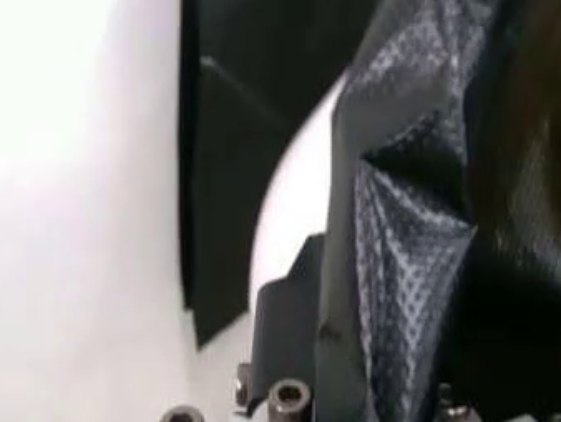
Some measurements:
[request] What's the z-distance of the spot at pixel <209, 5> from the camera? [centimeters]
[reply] roughly 31.1 cm
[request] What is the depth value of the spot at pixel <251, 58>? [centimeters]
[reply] roughly 34.0 cm
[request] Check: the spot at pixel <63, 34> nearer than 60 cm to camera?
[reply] yes
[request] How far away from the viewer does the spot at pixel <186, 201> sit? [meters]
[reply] roughly 0.378 m
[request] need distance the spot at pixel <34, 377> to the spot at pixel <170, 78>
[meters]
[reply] roughly 0.221 m
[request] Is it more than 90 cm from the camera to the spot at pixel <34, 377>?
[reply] no
